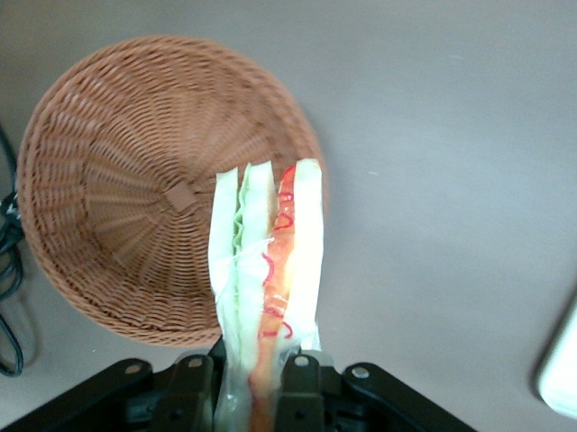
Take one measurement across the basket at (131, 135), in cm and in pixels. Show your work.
Actual size ≈ 28.8 cm
Edges: (78, 308), (226, 48)
Apparent size = √((226 - 78)² + (308 - 48)²) = 299 px
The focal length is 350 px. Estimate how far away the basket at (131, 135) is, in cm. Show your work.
Distance = focal length × actual size / apparent size = 350 × 28.8 / 299 = 33.7 cm
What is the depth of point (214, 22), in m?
0.351
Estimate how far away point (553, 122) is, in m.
0.358
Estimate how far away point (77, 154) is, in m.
0.355
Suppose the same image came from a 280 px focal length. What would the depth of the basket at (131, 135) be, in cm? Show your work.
Distance = focal length × actual size / apparent size = 280 × 28.8 / 299 = 27.0 cm
